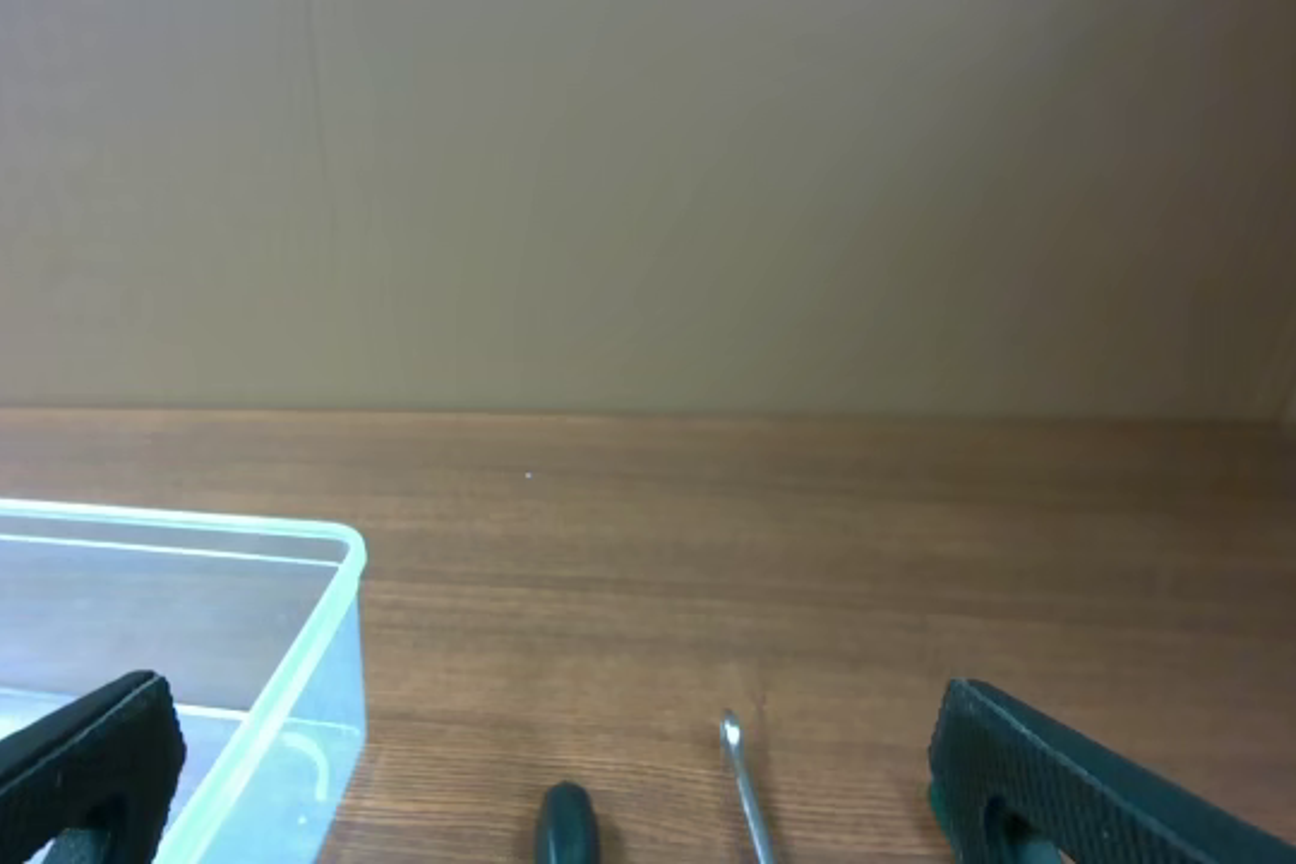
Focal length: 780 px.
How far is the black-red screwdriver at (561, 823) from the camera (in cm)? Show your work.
True size: about 2.2 cm
Edge pixels: (536, 823), (596, 823)
Apparent size = 596 - 536 = 60 px
Distance from the camera = focal length * true size / apparent size = 780 * 2.2 / 60 = 28.6 cm
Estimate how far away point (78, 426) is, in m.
0.637
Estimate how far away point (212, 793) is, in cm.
19.5
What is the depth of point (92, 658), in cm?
34.8
